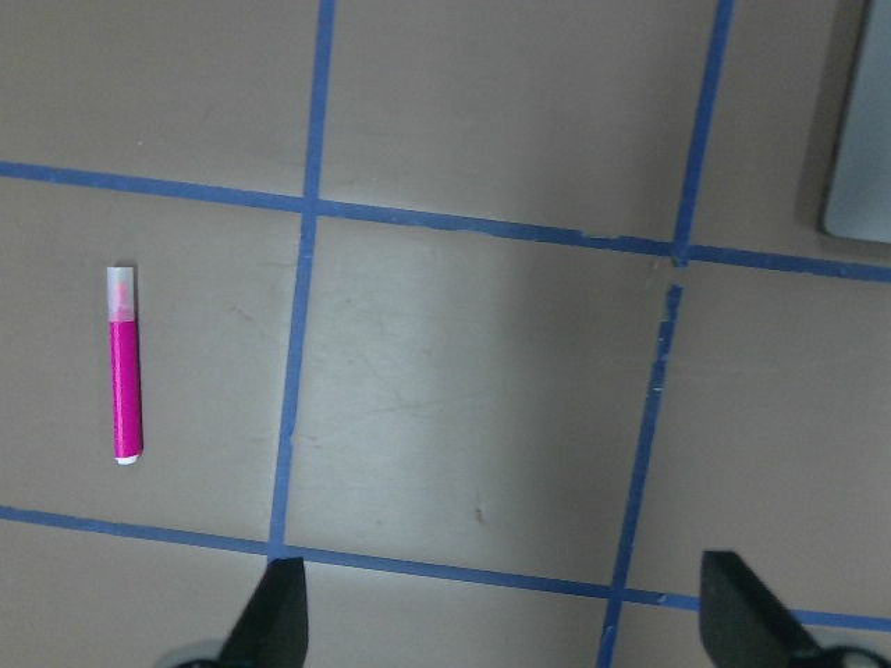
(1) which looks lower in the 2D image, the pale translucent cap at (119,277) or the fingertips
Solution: the fingertips
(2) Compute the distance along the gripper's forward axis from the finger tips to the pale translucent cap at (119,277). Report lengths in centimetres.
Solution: 27.7 centimeters
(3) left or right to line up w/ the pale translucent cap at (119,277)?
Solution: left
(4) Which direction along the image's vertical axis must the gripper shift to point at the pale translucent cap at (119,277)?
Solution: up
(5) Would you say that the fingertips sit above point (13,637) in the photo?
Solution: yes
